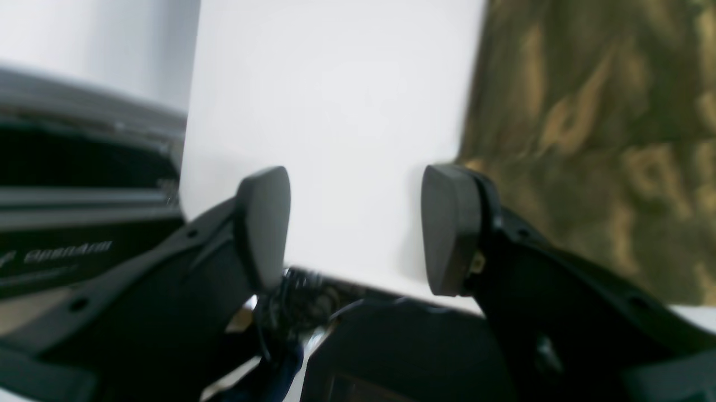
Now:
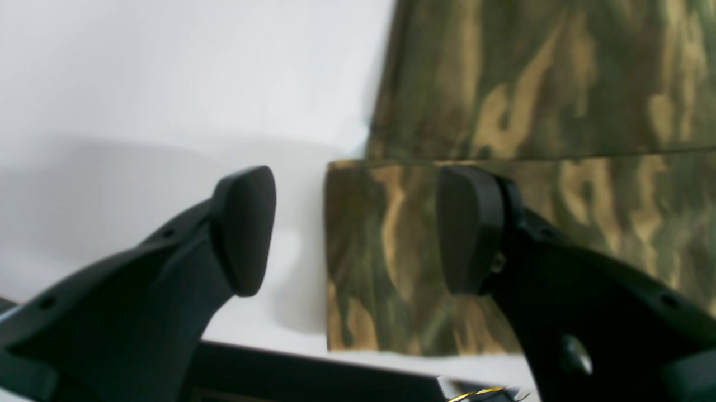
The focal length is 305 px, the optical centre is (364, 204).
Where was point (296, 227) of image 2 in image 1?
[412, 207]
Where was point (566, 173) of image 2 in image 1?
[629, 160]
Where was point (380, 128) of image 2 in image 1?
[468, 138]
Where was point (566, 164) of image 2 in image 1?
[628, 153]
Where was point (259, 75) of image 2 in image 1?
[389, 113]
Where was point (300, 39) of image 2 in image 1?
[414, 88]
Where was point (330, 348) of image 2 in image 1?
[434, 293]
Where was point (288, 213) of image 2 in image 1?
[406, 197]
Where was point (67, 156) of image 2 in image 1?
[286, 168]
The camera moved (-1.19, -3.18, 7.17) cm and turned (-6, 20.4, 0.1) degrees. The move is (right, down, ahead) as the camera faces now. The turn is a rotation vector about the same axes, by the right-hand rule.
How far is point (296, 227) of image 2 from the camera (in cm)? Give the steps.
Same point in image 1: (412, 207)
Lens distortion: small
With the camera's turn undone = (412, 207) rotated by (6, -20.4, -0.1) degrees = (302, 175)
Shift in y = 175 - 227 = -52 px
Pixels from centre = 175 - 204 = -29 px
Depth = (focal length * move down - pixels from centre * move ahead) / shift = (305 * (-3.18) - (-29) * 7.17) / (-52) = (-969.9 - (-207.93)) / (-52) = -761.97 / (-52) = 14.7 cm
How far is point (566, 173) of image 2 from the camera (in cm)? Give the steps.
Same point in image 1: (629, 160)
Lens distortion: small
With the camera's turn undone = (629, 160) rotated by (6, -20.4, -0.1) degrees = (481, 138)
Shift in x = 481 - 566 = -85 px
Pixels from centre = 481 - 364 = 117 px
Depth = (focal length * move right - pixels from centre * move ahead) / shift = (305 * (-1.19) - 117 * 7.17) / (-85) = (-362.95 - 838.89) / (-85) = -1201.84 / (-85) = 14.1 cm
